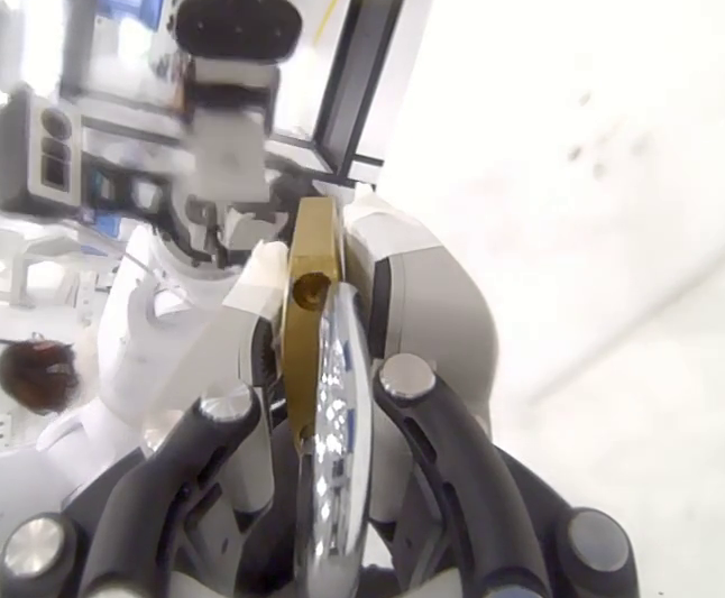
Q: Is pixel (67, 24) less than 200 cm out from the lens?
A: Yes.
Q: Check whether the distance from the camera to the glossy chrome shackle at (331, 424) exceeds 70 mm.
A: Yes.
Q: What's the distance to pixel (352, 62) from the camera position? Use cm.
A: 156.6 cm.
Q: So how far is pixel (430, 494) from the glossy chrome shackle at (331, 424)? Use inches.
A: 0.7 in.
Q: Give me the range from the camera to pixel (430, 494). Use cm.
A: 8.2 cm.
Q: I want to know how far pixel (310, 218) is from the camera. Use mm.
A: 117 mm.
